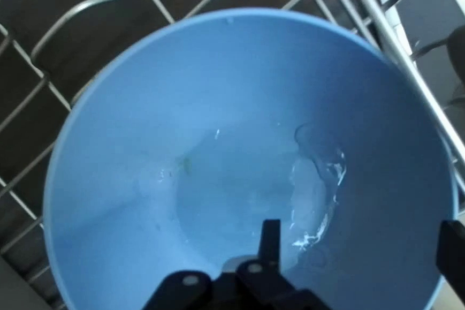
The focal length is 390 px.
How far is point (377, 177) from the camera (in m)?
0.201
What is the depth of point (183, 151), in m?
0.216
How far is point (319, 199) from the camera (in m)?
0.229
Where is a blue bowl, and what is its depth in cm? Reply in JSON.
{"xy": [251, 121], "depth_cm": 21.1}
